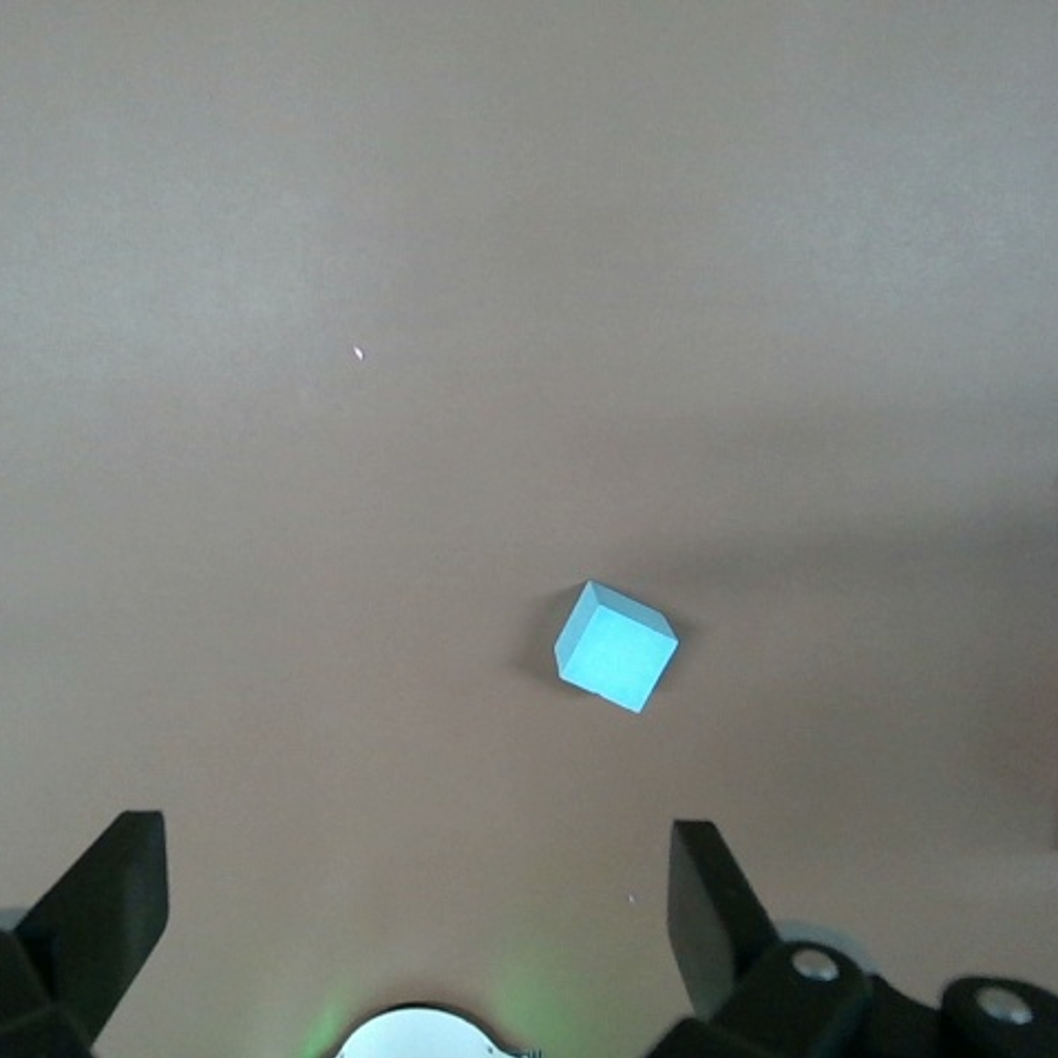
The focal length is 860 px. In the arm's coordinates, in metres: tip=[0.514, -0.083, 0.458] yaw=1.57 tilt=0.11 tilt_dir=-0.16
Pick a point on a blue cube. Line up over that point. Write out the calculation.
Blue cube: pixel (615, 646)
Going straight down, the gripper lands at: (469, 500)
Gap right in the image ≈ 0.099 m
Gap up in the image ≈ -0.094 m
Image right, in the arm's axes = (cos(yaw), sin(yaw)) = (cos(1.57), sin(1.57)) = (0.001, 1.000)
Image up, in the arm's axes = (-sin(yaw), cos(yaw)) = (-1.000, 0.001)
Move = gap right × image right + gap up × image up = 0.099 × (0.001, 1.000) + (-0.094) × (-1.000, 0.001) = (0.094, 0.099) m
New position = tip + move = (0.514, -0.083) + (0.094, 0.099) = (0.608, 0.016) m
Distance to move = √(0.094² + 0.099²) = 0.137 m
Lined up before moving (within 0.02 m)? 0.137 ≥ 0.02, so no
